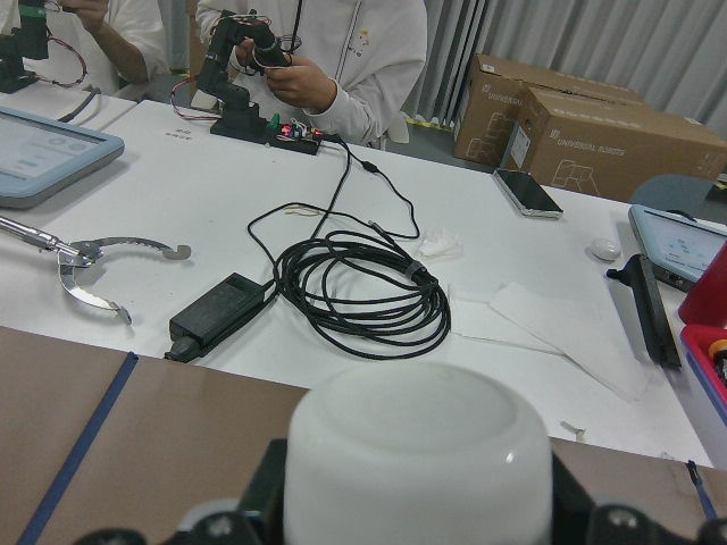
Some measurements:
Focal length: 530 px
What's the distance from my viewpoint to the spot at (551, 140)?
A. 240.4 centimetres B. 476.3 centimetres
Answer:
A
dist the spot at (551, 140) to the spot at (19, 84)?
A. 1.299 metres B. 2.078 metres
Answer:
B
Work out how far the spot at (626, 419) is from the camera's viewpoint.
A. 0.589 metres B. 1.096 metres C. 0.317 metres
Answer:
A
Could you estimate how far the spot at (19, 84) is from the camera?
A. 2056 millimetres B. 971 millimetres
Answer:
B
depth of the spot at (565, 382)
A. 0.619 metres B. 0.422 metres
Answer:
A
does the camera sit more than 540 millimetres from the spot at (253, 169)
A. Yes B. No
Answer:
A
